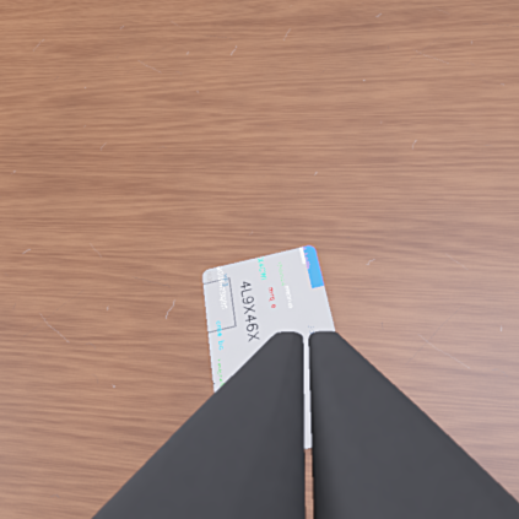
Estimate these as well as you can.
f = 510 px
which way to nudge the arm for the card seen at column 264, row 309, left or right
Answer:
Left.
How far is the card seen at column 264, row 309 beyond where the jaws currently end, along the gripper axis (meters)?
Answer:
About 0.096 meters.
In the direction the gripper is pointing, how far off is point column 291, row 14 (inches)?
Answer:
About 9.1 inches.
